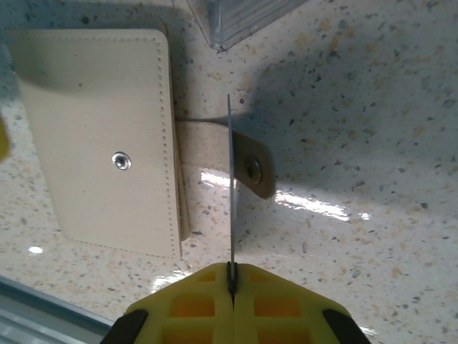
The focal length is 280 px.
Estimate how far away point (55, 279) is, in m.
0.20
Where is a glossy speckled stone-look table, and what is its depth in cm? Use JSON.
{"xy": [372, 107], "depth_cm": 10.3}
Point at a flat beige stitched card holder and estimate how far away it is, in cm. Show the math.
Location: (100, 136)
Edges: (87, 29), (109, 246)
Size in the image = sqrt((109 - 87)^2 + (246 - 29)^2) = 218 px
Physical size: about 10.2 cm
Depth = focal length * physical size / size in the image = 280 * 10.2 / 218 = 13.1 cm
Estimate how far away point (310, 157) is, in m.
0.12
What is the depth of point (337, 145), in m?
0.11
